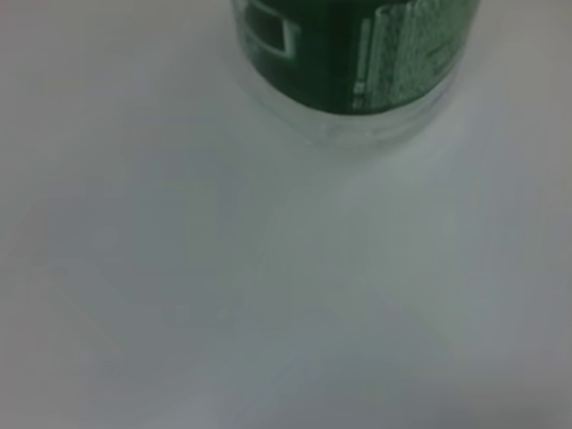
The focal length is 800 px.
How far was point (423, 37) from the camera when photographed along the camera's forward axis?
0.164m

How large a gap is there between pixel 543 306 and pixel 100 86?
138mm

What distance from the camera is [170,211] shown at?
0.730 feet

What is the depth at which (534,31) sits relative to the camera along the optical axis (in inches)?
9.12

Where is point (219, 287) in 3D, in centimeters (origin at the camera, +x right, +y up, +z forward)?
(-1.8, -2.0, 21.5)

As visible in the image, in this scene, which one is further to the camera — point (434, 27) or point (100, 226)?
point (100, 226)

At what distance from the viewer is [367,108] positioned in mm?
190

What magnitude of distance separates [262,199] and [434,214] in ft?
0.155

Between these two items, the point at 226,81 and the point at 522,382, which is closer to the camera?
the point at 522,382

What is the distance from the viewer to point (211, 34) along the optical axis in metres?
0.237

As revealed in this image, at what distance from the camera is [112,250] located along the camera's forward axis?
220 mm

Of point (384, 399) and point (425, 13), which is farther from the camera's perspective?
point (384, 399)

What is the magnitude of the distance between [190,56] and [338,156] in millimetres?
53

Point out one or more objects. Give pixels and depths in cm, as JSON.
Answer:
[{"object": "bottle", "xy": [357, 21], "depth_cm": 15.4}]

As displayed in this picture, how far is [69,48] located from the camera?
23.9cm

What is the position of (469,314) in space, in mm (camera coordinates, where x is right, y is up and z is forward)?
(49, -27, 209)

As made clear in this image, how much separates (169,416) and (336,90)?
3.69 inches

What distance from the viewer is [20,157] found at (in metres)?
0.230
